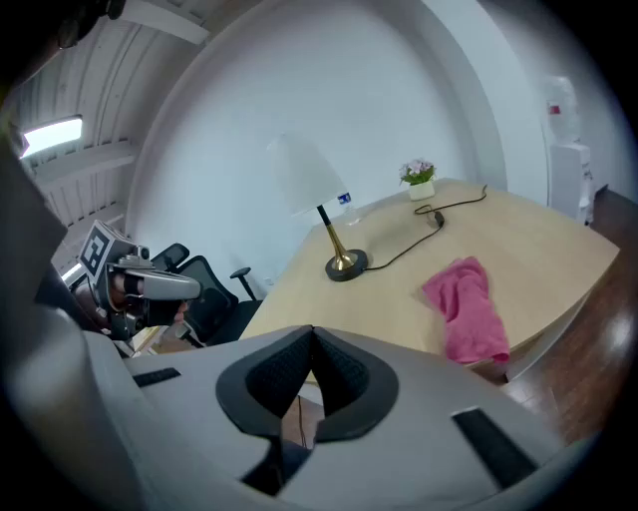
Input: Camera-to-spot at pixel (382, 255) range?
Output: 42.3 cm.
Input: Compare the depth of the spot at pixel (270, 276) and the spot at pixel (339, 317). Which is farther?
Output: The spot at pixel (270, 276).
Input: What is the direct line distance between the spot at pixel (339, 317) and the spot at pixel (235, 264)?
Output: 162.0 cm.
